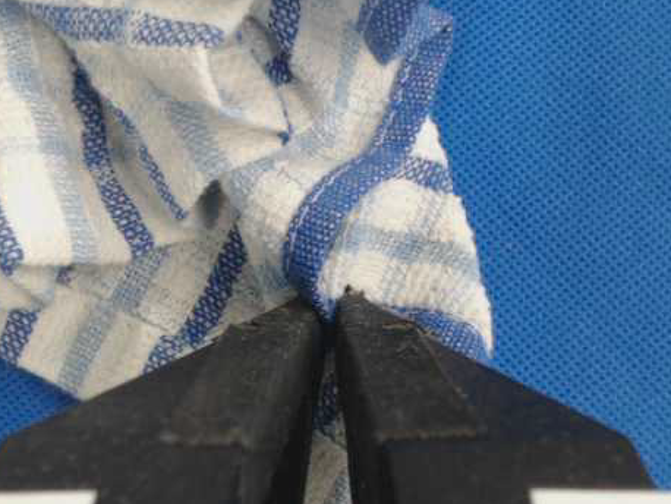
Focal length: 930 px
Which object, the point at (8, 60) or the point at (642, 40), has more distance to the camera? -> the point at (642, 40)
Which object, the point at (419, 352) or the point at (553, 383), has more distance to the camera? -> the point at (553, 383)
Which object, the point at (284, 446) or the point at (236, 101), has more distance to the camera? -> the point at (236, 101)
What depth does the camera see the point at (241, 3) at? Measure in centimeters. -> 13.7 cm
Q: distance between the point at (8, 60) and the point at (553, 383)? Measure in centimeters. -> 10.5 cm
From the point at (419, 352), how far is the point at (241, 3)? Measure in centimeters. -> 5.9 cm
How much is the distance from the point at (236, 101) to the point at (284, 446)? Measure in centimeters. -> 5.8 cm
